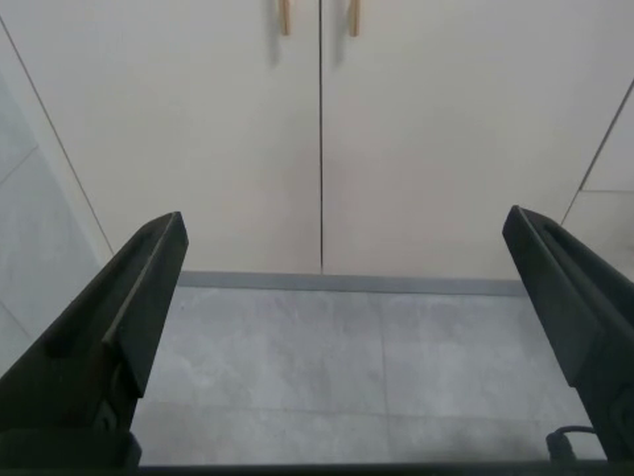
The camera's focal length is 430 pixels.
The camera's distance to the grey floor at column 289, row 357 comes out to 84.7 cm.
From where the picture was taken, the point at column 245, row 296 is about 95.0 cm away.
Going straight from the point at column 325, row 444 to the grey floor at column 289, row 357 covers 18.3 cm.
Of the two, the point at column 61, row 161 and the point at column 135, row 68, the farther is the point at column 61, row 161.
The camera sees the point at column 371, row 193 at a depth of 69.5 cm.
